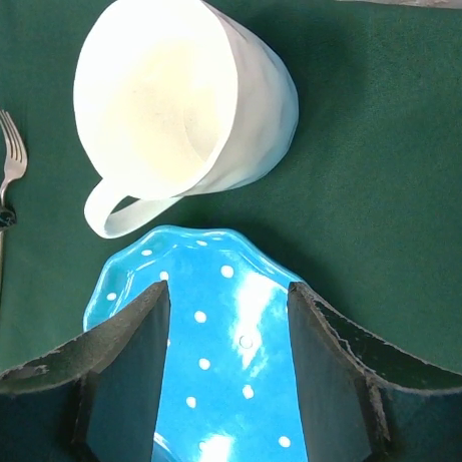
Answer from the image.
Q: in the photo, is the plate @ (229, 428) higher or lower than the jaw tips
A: Lower
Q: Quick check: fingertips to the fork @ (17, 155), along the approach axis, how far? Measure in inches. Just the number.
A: 7.8
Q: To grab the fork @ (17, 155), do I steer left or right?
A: left
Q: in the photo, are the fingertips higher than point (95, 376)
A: Yes
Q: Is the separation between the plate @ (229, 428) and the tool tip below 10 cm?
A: No
